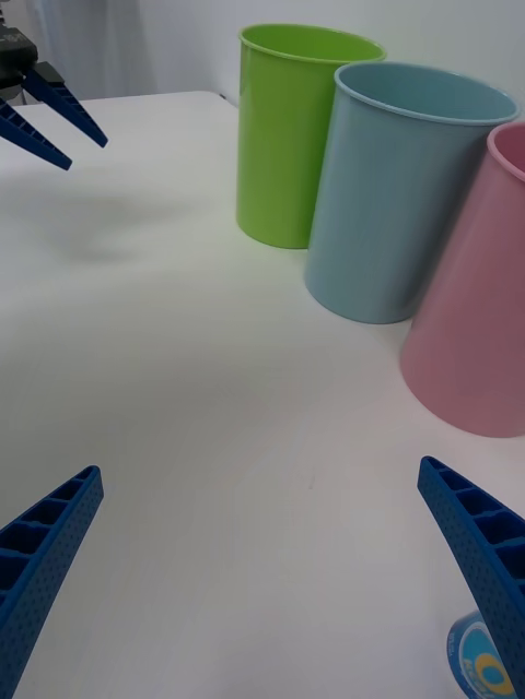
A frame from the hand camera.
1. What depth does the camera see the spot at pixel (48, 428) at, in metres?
About 0.360 m.
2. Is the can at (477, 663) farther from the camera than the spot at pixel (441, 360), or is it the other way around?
The spot at pixel (441, 360).
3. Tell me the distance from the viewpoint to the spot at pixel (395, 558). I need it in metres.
About 0.311 m.
